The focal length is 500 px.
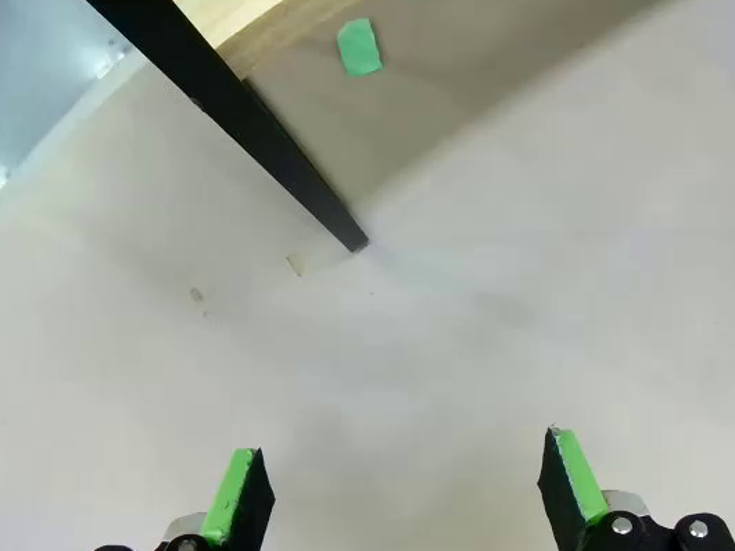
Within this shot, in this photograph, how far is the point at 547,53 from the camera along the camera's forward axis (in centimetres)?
25.8

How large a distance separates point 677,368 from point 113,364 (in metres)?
0.31

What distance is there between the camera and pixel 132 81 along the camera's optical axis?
308 mm

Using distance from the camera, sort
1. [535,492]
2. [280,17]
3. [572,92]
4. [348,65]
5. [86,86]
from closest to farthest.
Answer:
[280,17]
[535,492]
[572,92]
[348,65]
[86,86]

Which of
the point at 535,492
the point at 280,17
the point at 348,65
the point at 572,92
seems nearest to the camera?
the point at 280,17

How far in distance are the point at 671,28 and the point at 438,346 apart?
24.4 centimetres

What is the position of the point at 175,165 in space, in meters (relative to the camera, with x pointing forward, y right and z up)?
(0.286, -0.116, 0.067)

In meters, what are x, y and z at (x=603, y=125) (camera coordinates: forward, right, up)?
(0.243, 0.127, 0.082)

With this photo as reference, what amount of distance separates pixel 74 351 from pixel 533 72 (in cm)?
32.1

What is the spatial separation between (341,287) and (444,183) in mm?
75

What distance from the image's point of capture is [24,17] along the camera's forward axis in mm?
1476

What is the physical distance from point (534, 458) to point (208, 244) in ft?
0.67

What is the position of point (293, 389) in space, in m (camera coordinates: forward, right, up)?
(0.248, -0.038, -0.057)

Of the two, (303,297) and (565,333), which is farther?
(303,297)

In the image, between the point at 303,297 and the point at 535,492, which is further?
the point at 303,297

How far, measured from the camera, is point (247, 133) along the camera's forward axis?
5.03 inches

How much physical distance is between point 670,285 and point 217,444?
250 mm

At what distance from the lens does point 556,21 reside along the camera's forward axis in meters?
0.26

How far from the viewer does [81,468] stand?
262mm

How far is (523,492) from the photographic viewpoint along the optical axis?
21.9 cm

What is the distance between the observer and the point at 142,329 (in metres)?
0.27

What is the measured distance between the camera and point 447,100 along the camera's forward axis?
0.861ft

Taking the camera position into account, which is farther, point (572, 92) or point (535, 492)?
point (572, 92)
